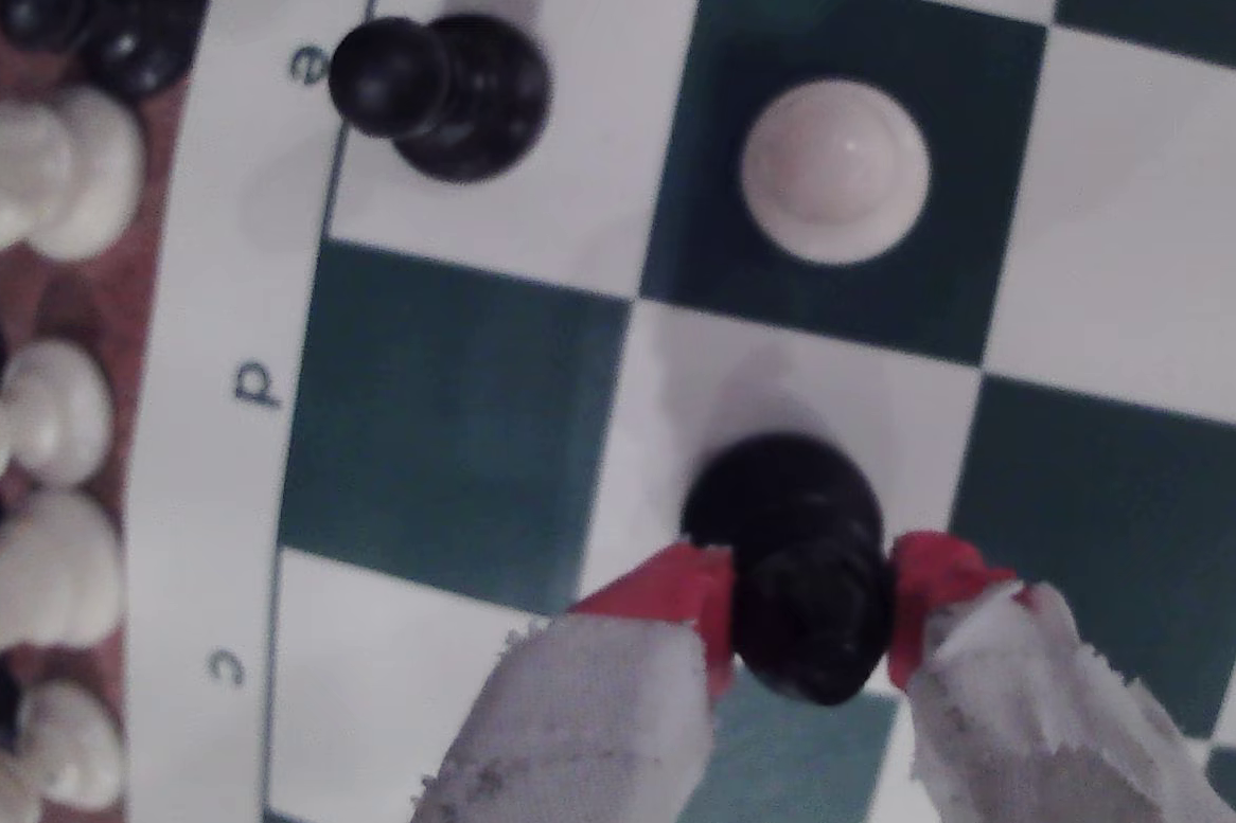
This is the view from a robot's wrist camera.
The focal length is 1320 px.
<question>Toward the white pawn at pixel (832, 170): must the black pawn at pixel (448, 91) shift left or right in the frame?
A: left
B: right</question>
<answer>B</answer>
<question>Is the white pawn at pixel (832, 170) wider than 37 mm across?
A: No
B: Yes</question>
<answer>A</answer>
